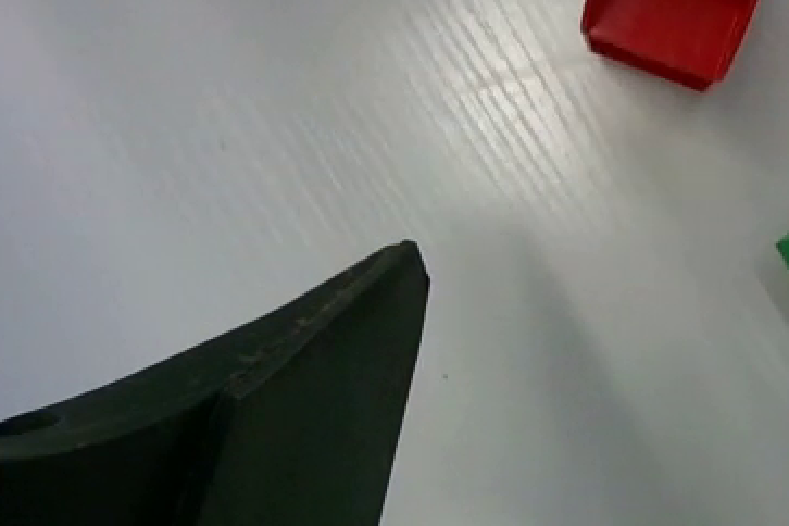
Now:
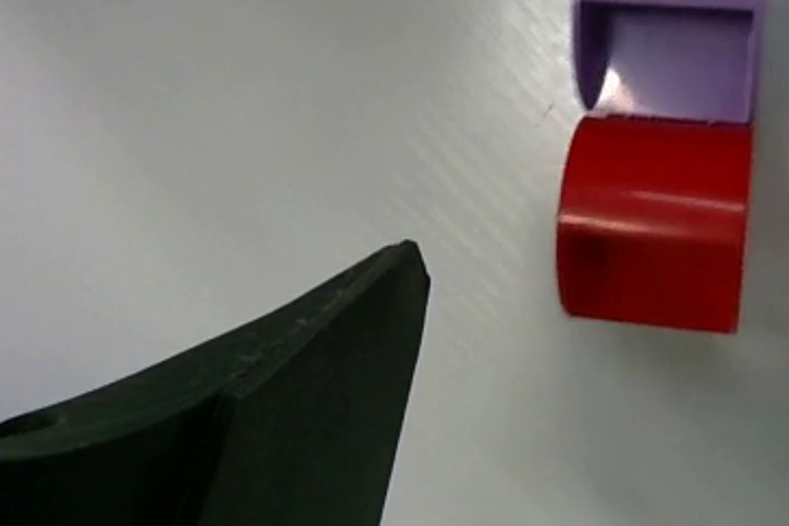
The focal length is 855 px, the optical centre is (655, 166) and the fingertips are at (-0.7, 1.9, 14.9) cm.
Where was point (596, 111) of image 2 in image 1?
out of view
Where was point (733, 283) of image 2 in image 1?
[735, 36]
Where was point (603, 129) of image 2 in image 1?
out of view
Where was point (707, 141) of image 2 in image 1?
out of view
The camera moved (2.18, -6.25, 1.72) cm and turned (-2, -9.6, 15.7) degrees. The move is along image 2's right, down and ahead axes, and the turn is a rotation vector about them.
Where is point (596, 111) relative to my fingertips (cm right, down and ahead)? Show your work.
Match in image 1: out of view, so can't triangulate
Depth ≈ 16.1 cm
Right of the camera = (x - centre x) * depth / focal length = (596 - 655) * 16.1 / 855 = -1.1 cm
Down from the camera = (y - centre y) * depth / focal length = (111 - 166) * 16.1 / 855 = -1.0 cm
Offset = (right, down, depth) - fingertips = (-1.1, -1.0, 16.1) - (-0.7, 1.9, 14.9) = (-0.4, -2.9, 1.2) cm
Between the fingers? no
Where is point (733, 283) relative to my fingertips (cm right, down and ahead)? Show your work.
Match in image 1: (735, 36)
Lens distortion: small
Without the rotation = (735, 36) rotated by (2, 9.6, -15.7) degrees = (838, -36)
Disparity in y = -36 - 283 = -319 px
Pixels from centre = -36 - 166 = -202 px
Depth = (focal length * move down - pixels from centre * move ahead) / disparity = (855 * (-6.25) - (-202) * 1.72) / (-319) = (-5343.75 - (-347.44)) / (-319) = -4996.31 / (-319) = 15.7 cm
Right of the camera = (x - centre x) * depth / focal length = (733 - 655) * 15.7 / 855 = 1.4 cm
Down from the camera = (y - centre y) * depth / focal length = (283 - 166) * 15.7 / 855 = 2.1 cm
Offset = (right, down, depth) - fingertips = (1.4, 2.1, 15.7) - (-0.7, 1.9, 14.9) = (2.1, 0.2, 0.8) cm
Between the fingers? maybe
